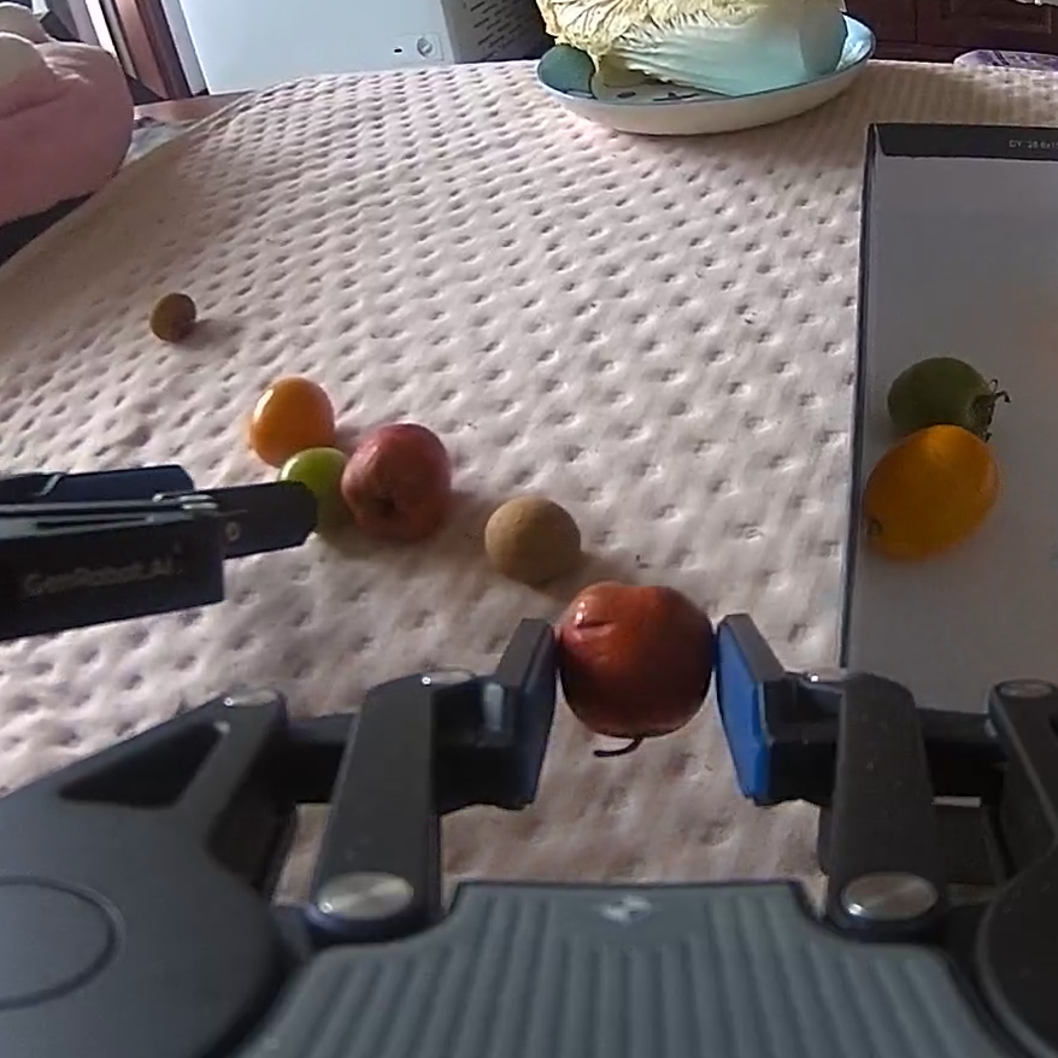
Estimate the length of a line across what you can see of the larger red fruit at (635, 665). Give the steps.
Real size ≈ 2.3 cm
Opposite edges: (635, 587), (635, 739)
Size in pixels = 739 - 587 = 152 px
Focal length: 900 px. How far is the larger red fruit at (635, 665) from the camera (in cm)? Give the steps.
Depth = focal length × real size / size in pixels = 900 × 2.3 / 152 = 13.6 cm
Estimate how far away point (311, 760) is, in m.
0.083
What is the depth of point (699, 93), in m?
0.519
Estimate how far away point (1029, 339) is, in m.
0.297
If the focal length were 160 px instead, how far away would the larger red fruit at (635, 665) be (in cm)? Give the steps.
Depth = focal length × real size / size in pixels = 160 × 2.3 / 152 = 2.4 cm
